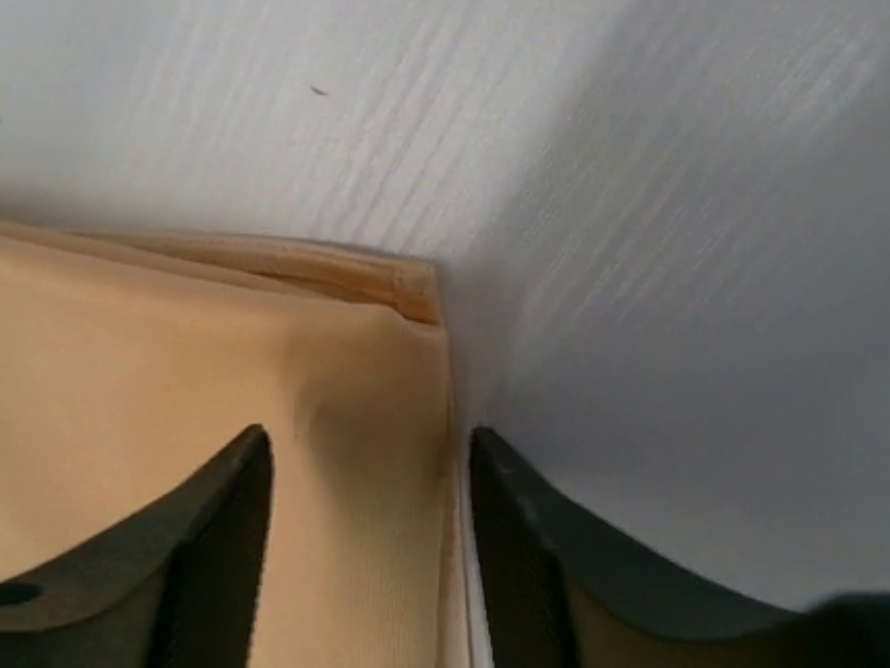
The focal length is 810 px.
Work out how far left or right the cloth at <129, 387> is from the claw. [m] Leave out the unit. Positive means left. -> 0.056
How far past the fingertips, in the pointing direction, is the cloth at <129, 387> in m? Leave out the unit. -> 0.031
